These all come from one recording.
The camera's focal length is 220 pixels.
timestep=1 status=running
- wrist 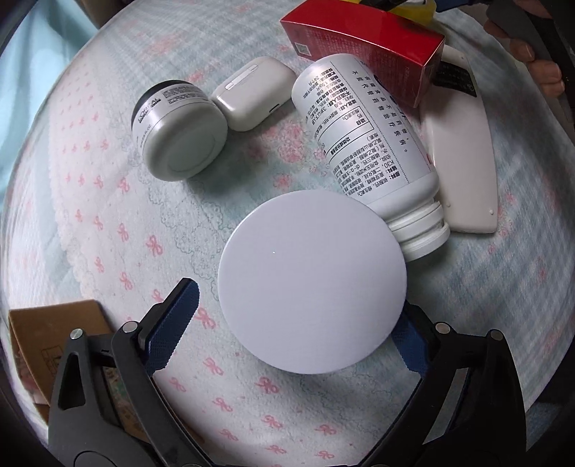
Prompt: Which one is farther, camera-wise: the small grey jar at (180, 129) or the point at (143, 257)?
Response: the point at (143, 257)

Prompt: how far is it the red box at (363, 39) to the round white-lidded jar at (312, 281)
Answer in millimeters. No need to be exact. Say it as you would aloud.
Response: one hundred eighteen millimetres

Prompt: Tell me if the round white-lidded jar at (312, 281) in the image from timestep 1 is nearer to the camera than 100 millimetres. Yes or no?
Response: yes

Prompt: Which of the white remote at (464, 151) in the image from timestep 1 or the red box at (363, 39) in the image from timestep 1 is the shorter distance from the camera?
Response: the red box

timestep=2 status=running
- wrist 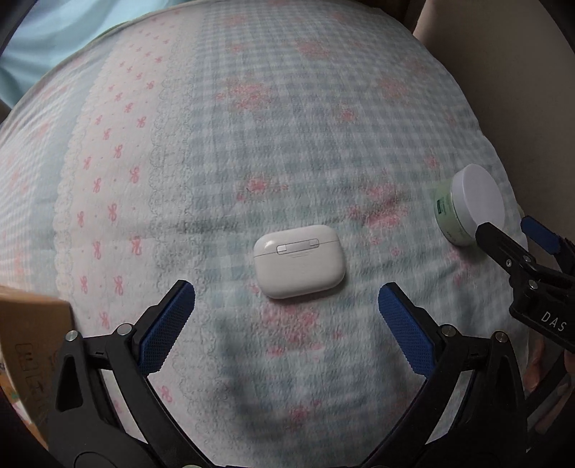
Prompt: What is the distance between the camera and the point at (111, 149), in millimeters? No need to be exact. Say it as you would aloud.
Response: one hundred fifty-nine millimetres

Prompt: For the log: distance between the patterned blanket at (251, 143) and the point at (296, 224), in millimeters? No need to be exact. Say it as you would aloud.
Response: seventy-four millimetres

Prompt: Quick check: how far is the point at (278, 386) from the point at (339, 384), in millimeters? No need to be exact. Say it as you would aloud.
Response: forty-five millimetres

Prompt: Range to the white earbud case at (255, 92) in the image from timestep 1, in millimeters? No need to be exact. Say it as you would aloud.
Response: one hundred twenty-three millimetres

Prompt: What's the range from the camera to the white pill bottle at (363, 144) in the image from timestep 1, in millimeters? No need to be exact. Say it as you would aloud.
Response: eighty-three millimetres

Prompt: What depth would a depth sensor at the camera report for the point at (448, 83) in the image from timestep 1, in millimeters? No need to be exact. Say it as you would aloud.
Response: one hundred four millimetres

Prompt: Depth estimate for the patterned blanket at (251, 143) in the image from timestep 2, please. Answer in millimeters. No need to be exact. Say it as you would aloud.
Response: one hundred sixty-nine millimetres

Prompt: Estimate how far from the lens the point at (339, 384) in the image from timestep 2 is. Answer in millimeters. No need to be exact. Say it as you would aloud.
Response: one hundred twenty-seven millimetres

